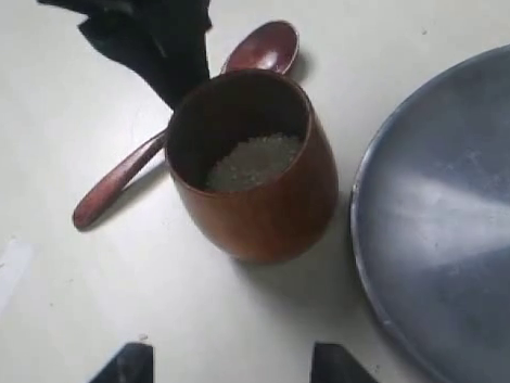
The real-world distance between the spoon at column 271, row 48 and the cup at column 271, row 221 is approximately 6.3 in.
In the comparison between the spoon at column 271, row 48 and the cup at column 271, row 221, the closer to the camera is the cup.
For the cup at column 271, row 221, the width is 2.6 in.
